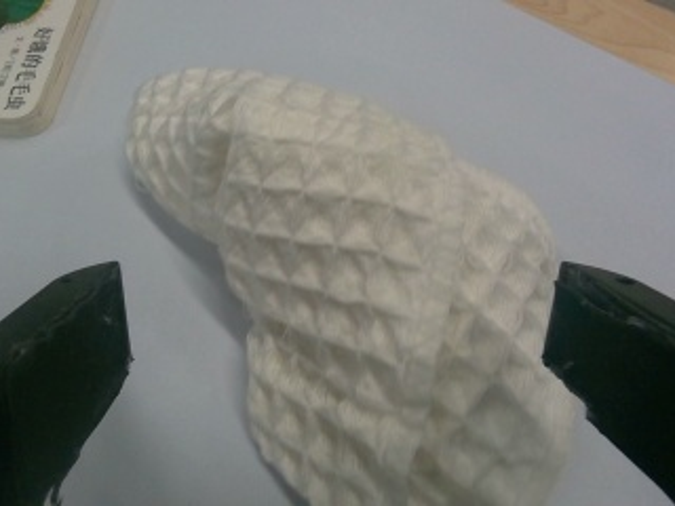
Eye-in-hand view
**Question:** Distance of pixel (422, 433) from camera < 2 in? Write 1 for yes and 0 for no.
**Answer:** 0

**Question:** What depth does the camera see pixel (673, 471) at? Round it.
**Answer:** 3 in.

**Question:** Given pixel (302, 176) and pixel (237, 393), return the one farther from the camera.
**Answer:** Pixel (237, 393).

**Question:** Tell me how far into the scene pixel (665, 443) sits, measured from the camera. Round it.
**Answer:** 3 in.

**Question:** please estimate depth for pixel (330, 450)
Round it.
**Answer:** 5 in.

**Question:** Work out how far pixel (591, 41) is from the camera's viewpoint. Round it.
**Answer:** 11 in.

